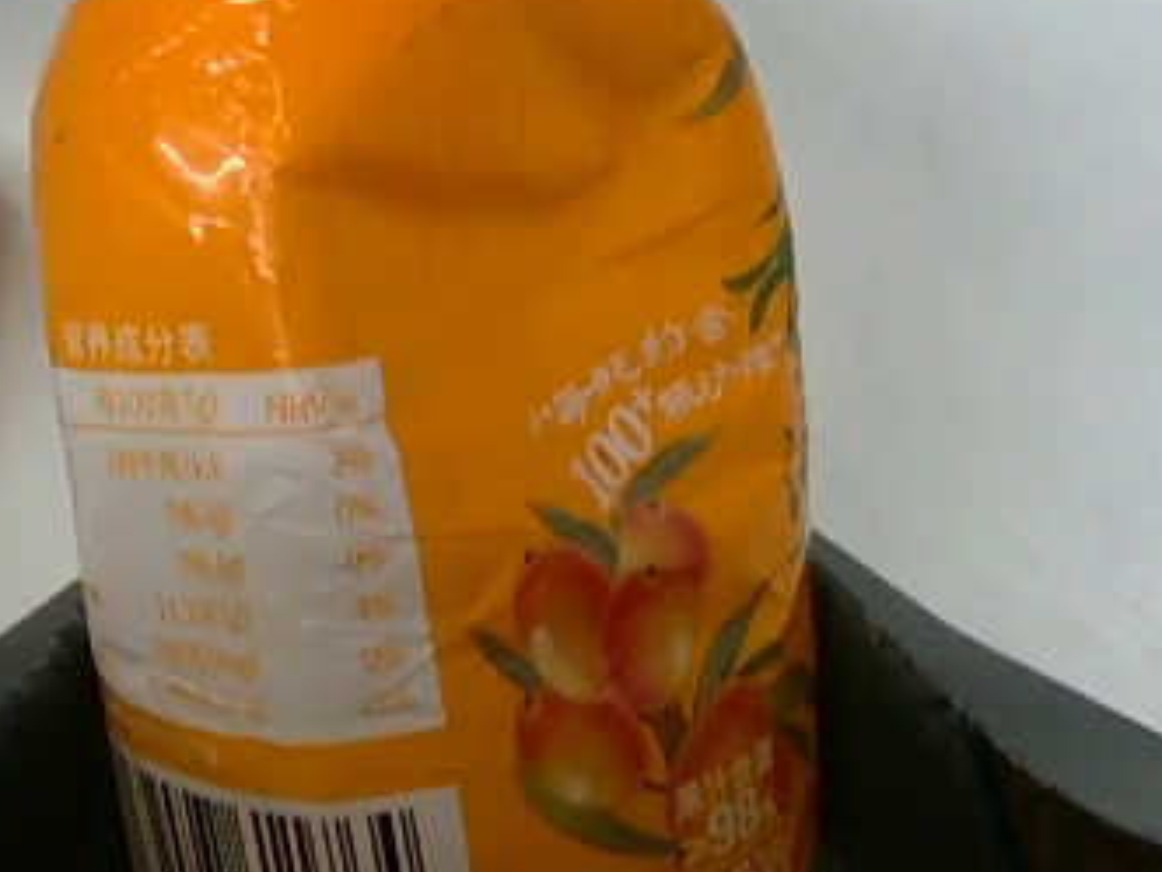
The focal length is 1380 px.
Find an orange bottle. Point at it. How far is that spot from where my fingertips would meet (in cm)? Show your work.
Where the fingertips would meet: at (484, 527), depth ≈ 14.9 cm
Orange bottle: at (418, 243), depth ≈ 8.7 cm
Forward = object depth - fingertip depth = 8.7 - 14.9 = -6.2 cm
Right of the fingertips ≈ -0.4 cm
Down from the fingertips ≈ -2.5 cm
Straight-line distance = √(forward² + right² + down²) = √((-6.2)² + (-0.4)² + (-2.5)²) = 6.7 cm
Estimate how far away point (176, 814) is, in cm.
9.8
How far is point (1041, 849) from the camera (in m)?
0.077
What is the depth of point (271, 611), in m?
0.090
